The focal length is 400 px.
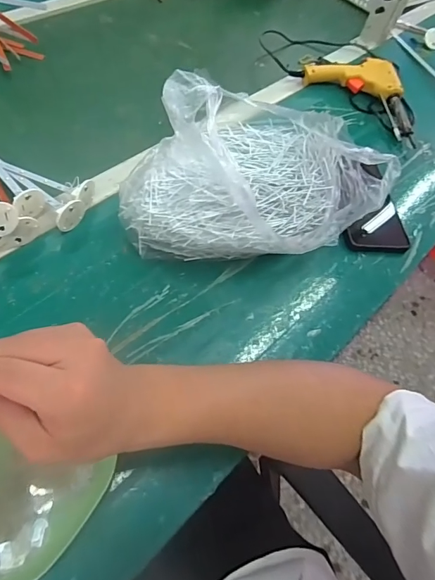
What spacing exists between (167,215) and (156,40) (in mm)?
491

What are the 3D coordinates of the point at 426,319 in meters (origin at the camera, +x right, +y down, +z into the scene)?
(0.672, 0.077, 1.442)

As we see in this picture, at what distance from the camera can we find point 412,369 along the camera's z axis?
1.335m

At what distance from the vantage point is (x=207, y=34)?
0.751 metres

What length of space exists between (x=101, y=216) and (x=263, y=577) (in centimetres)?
42.8

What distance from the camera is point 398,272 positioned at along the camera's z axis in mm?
503

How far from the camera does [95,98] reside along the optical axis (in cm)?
56.5

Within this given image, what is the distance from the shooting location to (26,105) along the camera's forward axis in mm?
540

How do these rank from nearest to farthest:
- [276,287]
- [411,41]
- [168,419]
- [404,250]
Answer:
1. [168,419]
2. [276,287]
3. [404,250]
4. [411,41]

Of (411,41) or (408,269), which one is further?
(411,41)

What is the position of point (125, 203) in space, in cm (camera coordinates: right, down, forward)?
(-10.1, -9.6, 41.5)

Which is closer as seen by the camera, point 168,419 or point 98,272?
point 168,419

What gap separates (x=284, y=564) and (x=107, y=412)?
0.352 meters

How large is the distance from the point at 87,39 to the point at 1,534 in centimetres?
71.6

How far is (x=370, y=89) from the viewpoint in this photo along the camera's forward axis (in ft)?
2.165

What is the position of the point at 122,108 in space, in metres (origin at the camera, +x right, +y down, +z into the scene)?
(-0.145, -0.277, 0.562)

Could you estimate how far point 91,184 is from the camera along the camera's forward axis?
0.445m

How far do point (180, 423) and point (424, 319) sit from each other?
4.396 feet

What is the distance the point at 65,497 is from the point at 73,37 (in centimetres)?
70.3

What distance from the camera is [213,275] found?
17.46 inches

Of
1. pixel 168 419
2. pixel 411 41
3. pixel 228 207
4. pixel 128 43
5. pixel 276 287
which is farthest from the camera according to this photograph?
pixel 411 41

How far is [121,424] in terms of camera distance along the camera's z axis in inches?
10.38

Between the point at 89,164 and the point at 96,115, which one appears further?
the point at 96,115
